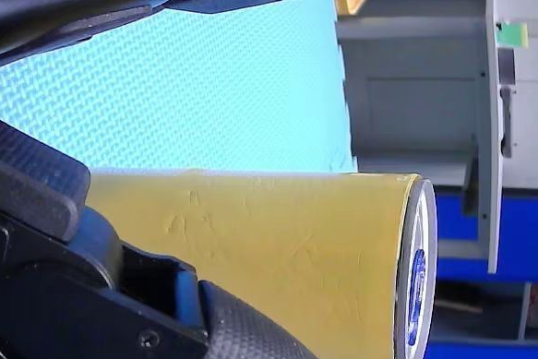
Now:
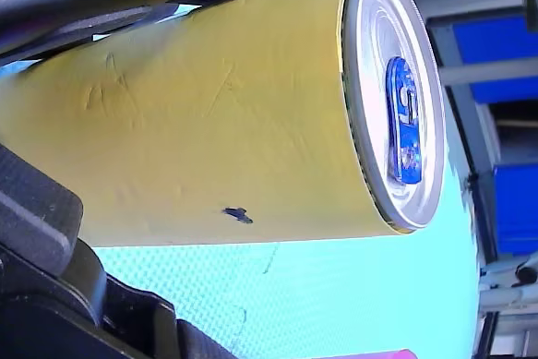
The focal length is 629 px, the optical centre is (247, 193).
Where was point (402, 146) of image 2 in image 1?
[412, 316]
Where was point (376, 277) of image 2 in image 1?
out of view
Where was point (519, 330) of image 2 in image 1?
out of view
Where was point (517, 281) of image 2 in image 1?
out of view
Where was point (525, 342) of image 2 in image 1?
out of view
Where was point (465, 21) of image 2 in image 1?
hidden
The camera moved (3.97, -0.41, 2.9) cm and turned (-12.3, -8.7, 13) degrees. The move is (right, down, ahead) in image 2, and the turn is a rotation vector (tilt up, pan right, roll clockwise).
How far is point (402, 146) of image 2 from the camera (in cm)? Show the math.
Same point in image 1: (412, 316)
Lens distortion: too large to triangulate
Depth ≈ 12.8 cm
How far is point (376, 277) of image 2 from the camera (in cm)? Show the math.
Same point in image 1: out of view, so can't triangulate
Depth ≈ 49.1 cm
